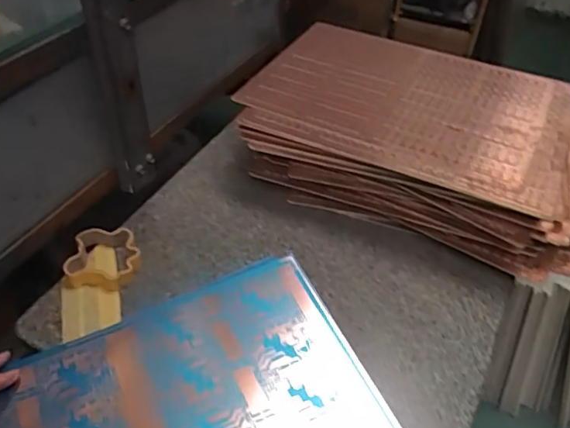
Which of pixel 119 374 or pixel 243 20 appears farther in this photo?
pixel 243 20

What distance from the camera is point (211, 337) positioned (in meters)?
0.487

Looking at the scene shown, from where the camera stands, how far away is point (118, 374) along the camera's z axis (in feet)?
1.524

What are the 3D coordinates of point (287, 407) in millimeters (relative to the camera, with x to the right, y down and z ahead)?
(2, 165, 451)

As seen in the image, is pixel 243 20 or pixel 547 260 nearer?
pixel 547 260

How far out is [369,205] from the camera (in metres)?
0.609

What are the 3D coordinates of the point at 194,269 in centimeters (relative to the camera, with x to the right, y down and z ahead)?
(-9.9, 6.0, 56.8)

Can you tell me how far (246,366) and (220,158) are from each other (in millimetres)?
307

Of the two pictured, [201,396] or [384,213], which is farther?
[384,213]

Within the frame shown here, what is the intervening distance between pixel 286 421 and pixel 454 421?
145 millimetres

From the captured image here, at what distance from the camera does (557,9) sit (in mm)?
2043

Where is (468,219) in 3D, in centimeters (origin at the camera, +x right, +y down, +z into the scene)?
(19.1, 0.5, 55.8)

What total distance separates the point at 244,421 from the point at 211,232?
22.4 cm

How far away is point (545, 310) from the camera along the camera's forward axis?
2.721ft

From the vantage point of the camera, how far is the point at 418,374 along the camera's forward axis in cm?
49.0

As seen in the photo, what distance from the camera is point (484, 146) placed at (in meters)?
0.560

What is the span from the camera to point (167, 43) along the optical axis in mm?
594

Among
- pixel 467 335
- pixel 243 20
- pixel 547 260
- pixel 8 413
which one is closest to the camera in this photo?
pixel 8 413

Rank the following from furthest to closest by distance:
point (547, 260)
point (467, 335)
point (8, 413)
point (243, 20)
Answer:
point (243, 20) → point (547, 260) → point (467, 335) → point (8, 413)

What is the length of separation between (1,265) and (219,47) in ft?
1.201

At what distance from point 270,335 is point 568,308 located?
21.63 inches

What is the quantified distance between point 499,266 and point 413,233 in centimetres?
9.6

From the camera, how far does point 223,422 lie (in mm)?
440
